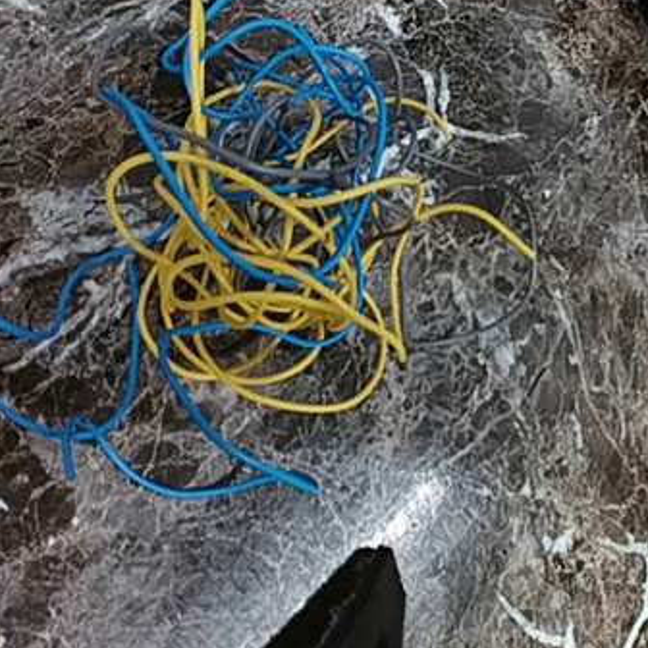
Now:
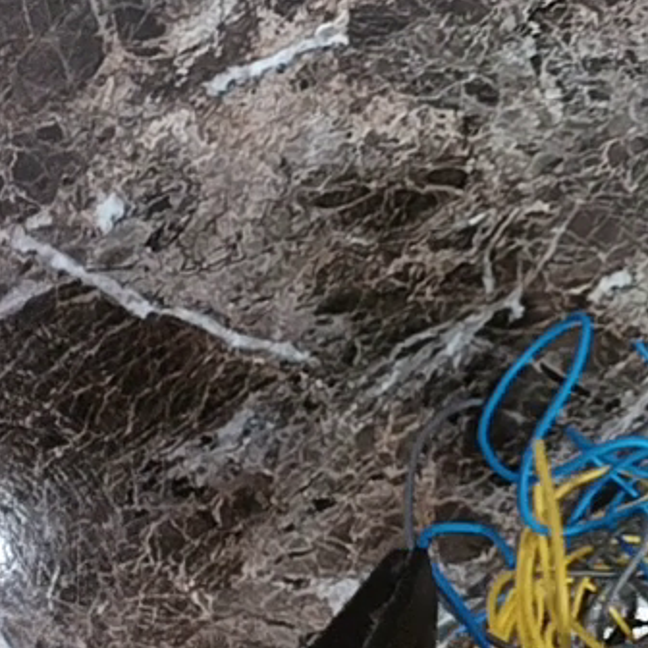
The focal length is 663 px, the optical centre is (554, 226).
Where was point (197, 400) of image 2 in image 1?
out of view
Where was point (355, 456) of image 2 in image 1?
[64, 86]
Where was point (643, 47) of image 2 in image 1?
out of view
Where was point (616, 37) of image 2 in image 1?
out of view
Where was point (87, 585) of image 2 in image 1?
out of view
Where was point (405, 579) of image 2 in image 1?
on the gripper
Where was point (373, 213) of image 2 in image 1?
out of view
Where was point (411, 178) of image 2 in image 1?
out of view
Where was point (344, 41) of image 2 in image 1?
out of view
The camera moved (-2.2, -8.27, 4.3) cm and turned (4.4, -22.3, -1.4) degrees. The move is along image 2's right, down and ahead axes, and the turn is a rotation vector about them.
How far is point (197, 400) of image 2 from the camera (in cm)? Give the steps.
Match in image 1: out of view, so can't triangulate
Estimated depth ≈ 13.2 cm
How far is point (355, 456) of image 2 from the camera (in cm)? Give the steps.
Match in image 1: (64, 86)
Lens distortion: too large to triangulate
Estimated depth ≈ 14.6 cm
